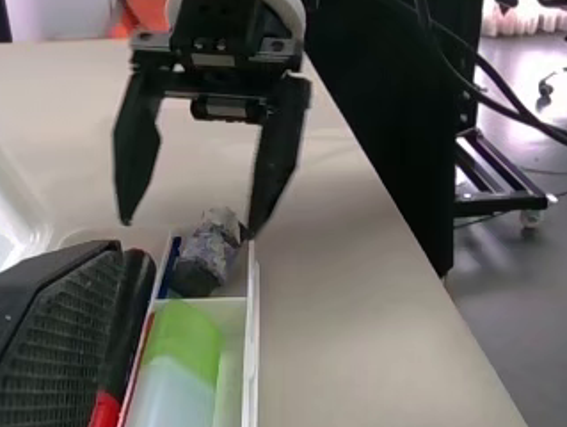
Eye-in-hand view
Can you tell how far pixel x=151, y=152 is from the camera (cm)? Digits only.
32.2

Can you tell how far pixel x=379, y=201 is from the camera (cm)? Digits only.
38.4

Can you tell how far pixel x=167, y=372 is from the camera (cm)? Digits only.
22.7

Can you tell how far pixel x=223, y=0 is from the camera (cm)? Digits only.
29.8

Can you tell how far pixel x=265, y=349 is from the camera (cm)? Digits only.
26.3

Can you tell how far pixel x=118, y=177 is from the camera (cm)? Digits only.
31.1

